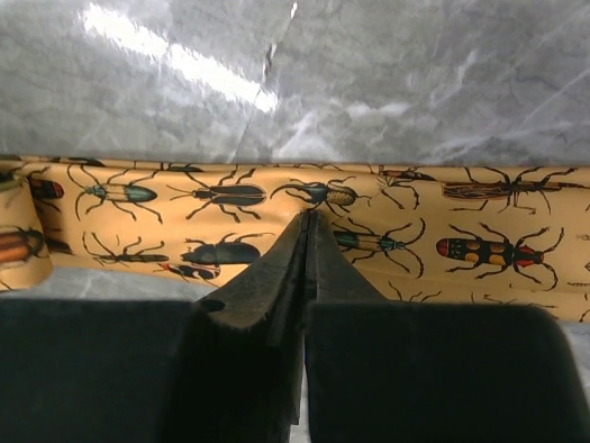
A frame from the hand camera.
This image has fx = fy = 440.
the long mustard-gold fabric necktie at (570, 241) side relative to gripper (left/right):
right
